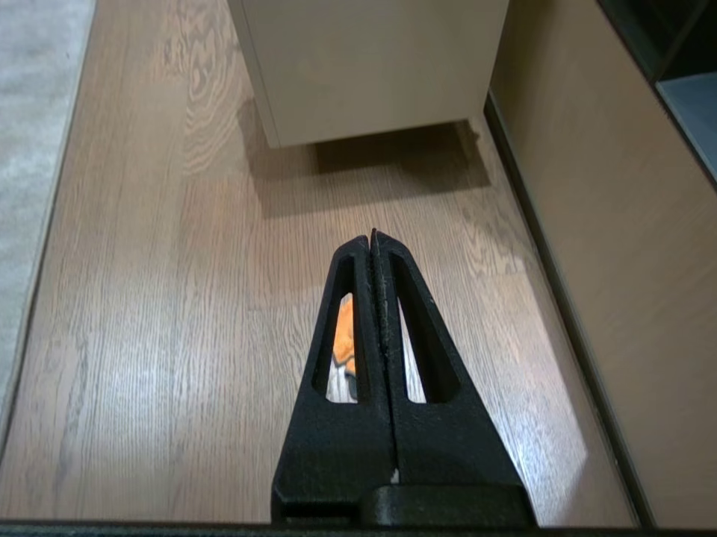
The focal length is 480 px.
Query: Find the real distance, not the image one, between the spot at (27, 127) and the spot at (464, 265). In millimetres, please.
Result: The 3D distance between the spot at (27, 127) and the spot at (464, 265) comes to 985 millimetres.
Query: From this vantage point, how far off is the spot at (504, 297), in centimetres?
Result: The spot at (504, 297) sits 78.8 centimetres from the camera.
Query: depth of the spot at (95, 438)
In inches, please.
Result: The spot at (95, 438) has a depth from the camera of 27.6 inches.
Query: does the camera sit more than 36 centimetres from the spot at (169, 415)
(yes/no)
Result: Yes.
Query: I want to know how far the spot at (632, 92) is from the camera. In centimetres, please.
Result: Seen from the camera, the spot at (632, 92) lies at a depth of 53.0 centimetres.
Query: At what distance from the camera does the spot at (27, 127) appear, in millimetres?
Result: The spot at (27, 127) appears at a camera distance of 1015 millimetres.
